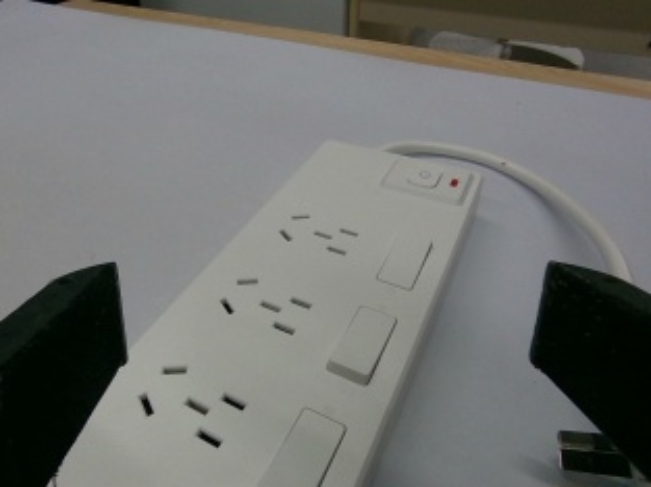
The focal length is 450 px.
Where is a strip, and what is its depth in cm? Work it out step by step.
Position in the image: (315, 313)
Endpoints: (186, 291), (388, 415)
Size in pixels = √((388 − 186)² + (415 − 291)²) = 237 px
Actual size ≈ 8.4 cm
Depth = focal length × actual size / size in pixels = 450 × 8.4 / 237 = 15.9 cm
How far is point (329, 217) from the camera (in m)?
0.200
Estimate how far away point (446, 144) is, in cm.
27.5
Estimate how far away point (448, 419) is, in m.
0.155
